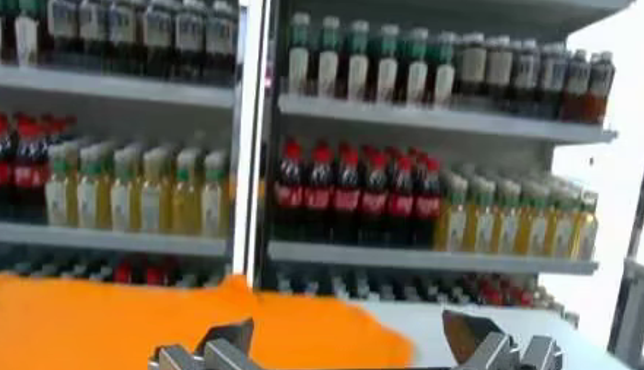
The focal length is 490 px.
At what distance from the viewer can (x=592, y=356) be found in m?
0.433

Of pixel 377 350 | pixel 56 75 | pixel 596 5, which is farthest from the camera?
pixel 596 5

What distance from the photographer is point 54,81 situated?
28.06 inches

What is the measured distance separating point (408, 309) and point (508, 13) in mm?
617

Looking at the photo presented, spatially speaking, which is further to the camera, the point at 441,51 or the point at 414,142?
the point at 414,142

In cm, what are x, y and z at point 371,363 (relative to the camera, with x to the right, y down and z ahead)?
(4.3, 15.2, 40.3)

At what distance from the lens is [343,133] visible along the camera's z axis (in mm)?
916

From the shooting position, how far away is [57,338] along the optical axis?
415 mm

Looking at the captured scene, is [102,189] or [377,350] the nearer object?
[377,350]

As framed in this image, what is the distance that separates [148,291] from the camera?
50.3 centimetres

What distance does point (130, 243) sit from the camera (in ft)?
2.237

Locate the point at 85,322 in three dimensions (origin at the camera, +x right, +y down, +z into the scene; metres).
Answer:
(-0.216, 0.125, 0.440)

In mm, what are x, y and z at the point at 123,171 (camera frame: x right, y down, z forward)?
(-304, -19, 757)

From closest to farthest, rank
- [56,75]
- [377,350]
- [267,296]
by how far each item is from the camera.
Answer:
[377,350]
[267,296]
[56,75]

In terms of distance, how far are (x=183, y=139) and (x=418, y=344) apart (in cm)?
61.1

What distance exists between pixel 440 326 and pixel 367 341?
0.280ft

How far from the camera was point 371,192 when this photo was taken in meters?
0.777

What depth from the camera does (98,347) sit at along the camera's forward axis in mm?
405

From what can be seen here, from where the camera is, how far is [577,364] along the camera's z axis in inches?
16.49

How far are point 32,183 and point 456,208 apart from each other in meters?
0.672

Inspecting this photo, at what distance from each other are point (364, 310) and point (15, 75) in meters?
0.593

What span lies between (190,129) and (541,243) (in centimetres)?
65.5

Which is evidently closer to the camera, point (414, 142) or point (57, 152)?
point (57, 152)
